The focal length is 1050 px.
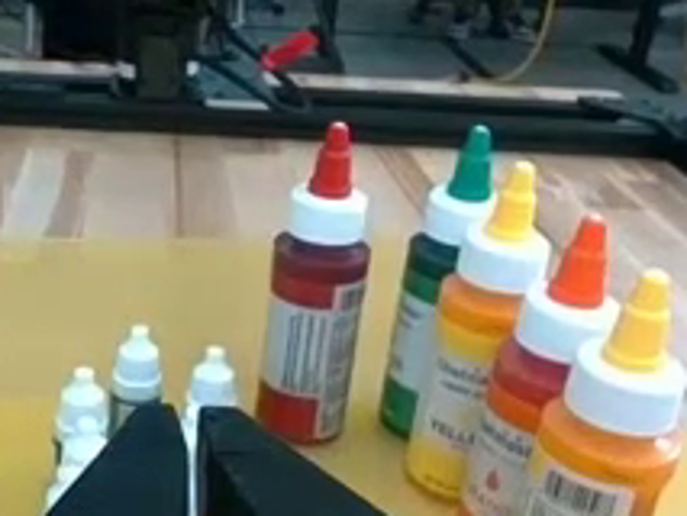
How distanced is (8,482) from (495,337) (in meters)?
0.173

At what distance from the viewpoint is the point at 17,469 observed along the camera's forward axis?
0.361m

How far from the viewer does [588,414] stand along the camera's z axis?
0.289 meters

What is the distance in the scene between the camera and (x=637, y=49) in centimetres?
492.5

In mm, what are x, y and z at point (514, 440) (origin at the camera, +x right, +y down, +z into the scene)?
(48, 54, 327)

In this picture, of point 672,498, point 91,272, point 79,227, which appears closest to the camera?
point 672,498

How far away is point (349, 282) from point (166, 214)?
0.250 m

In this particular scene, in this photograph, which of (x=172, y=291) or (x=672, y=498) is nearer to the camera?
(x=672, y=498)

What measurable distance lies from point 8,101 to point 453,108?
0.338 meters

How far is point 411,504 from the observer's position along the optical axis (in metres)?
0.384

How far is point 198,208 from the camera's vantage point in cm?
62.1

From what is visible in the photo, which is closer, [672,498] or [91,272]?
[672,498]

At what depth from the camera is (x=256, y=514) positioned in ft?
0.271

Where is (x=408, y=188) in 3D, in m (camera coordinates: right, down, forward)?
(0.036, -0.044, 0.693)

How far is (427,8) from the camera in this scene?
487.8 cm

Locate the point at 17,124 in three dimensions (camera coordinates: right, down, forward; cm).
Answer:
(-23.3, -9.7, 72.5)

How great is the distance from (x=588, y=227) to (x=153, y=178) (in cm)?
39.2

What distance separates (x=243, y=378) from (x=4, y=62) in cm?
49.7

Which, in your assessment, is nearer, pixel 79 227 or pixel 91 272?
pixel 91 272

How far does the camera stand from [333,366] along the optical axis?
1.290ft

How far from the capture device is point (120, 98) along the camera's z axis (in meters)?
0.758

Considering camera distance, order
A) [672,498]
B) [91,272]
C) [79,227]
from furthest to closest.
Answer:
[79,227]
[91,272]
[672,498]

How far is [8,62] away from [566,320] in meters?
0.621
